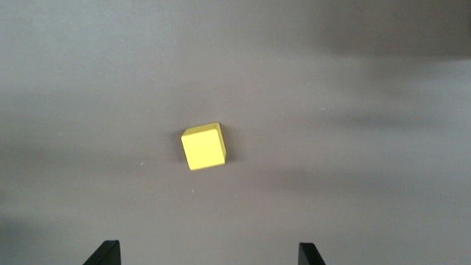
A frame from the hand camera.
Do I correct left or right to get aligned with the block at (201, 140)? Tell me briefly.
Answer: Going by the photo, left.
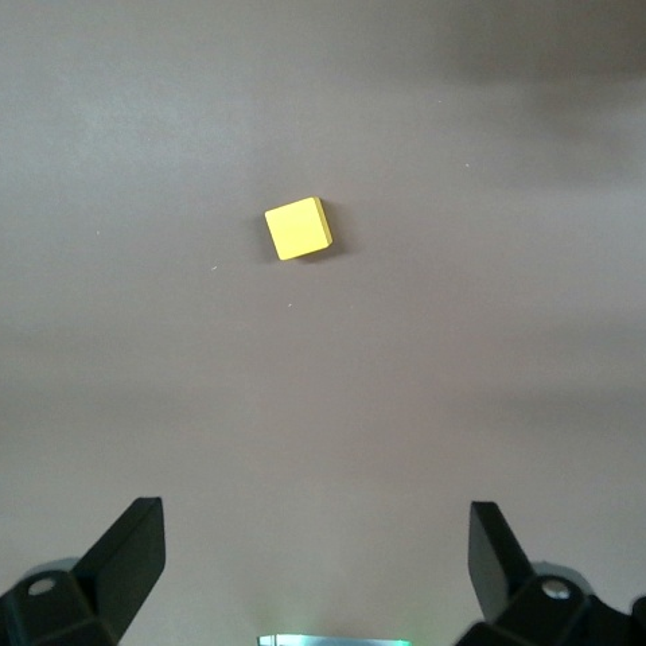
Do I correct left or right to get aligned with the block at (300, 232)? Tell me briefly.
Answer: Going by the photo, left.
